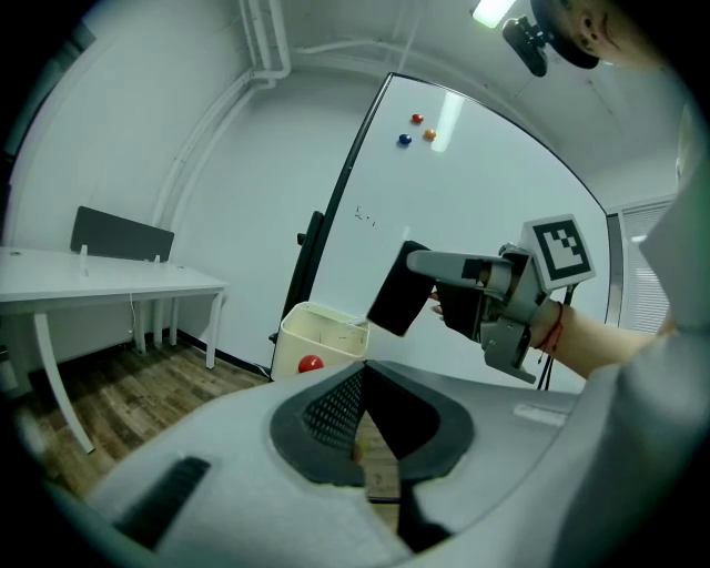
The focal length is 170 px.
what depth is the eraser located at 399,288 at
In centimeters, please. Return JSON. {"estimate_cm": 19.2}
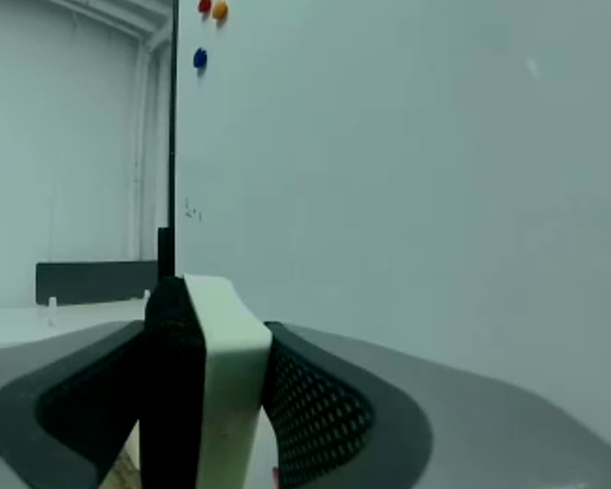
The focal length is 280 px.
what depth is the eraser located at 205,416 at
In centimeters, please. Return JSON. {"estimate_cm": 7.9}
